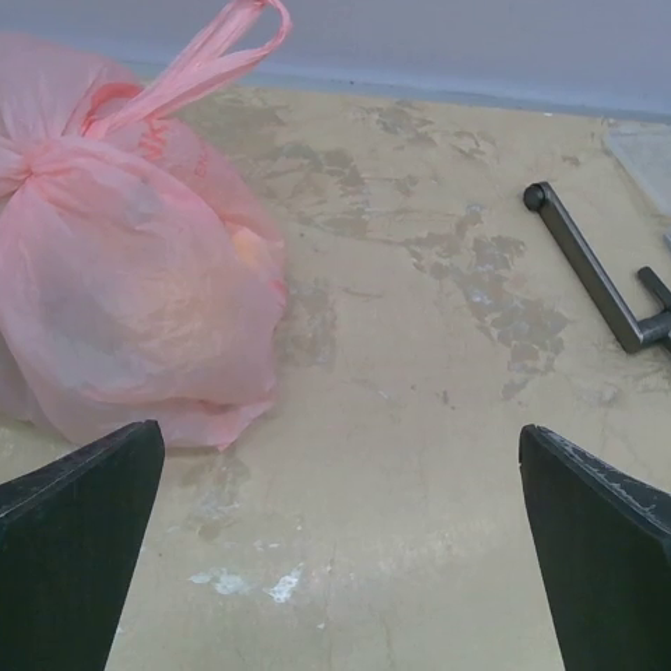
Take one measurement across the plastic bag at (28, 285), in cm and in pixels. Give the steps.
Physical span ≈ 24.1 cm
Opposite edges: (27, 420), (30, 38)
Span in pixels = √((30 − 27)² + (420 − 38)²) = 382 px
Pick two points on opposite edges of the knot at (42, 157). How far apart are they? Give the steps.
Physical span ≈ 2.6 cm
Opposite edges: (24, 162), (68, 151)
Span in pixels = √((68 − 24)² + (162 − 151)²) = 45 px
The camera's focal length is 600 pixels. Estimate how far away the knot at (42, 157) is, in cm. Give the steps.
Distance = focal length × physical span ÷ span in pixels = 600 × 2.6 ÷ 45 = 34.7 cm
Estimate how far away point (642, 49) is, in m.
0.675
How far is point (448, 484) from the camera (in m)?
0.459
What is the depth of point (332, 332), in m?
0.488
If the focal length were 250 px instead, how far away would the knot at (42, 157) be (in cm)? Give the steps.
Distance = focal length × physical span ÷ span in pixels = 250 × 2.6 ÷ 45 = 14.4 cm
